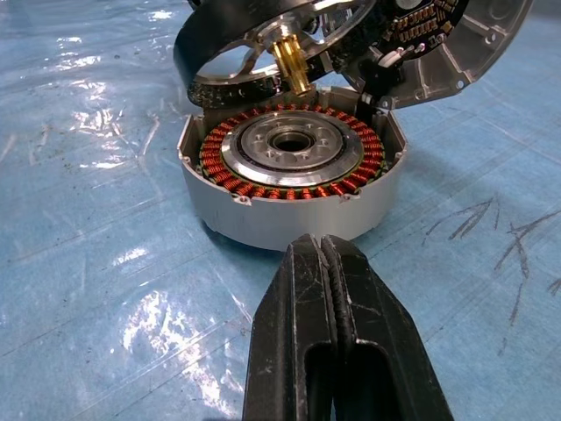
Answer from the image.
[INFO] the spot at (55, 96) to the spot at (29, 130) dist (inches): 1.8
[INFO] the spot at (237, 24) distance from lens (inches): 3.9
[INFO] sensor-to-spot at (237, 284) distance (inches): 5.1
